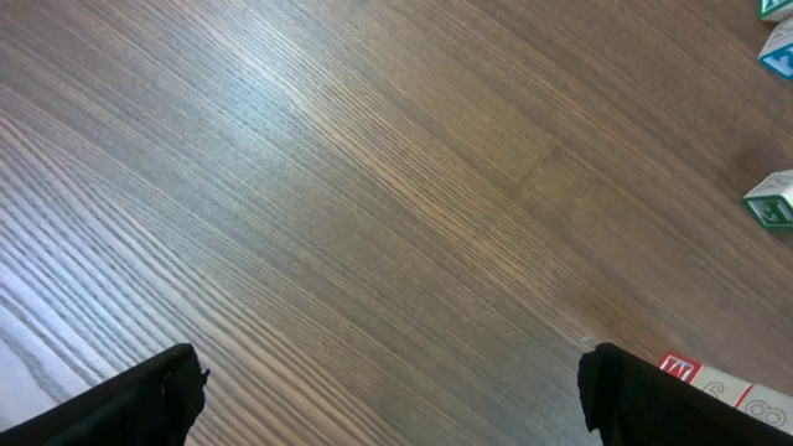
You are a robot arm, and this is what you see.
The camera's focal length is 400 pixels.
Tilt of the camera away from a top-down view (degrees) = 4
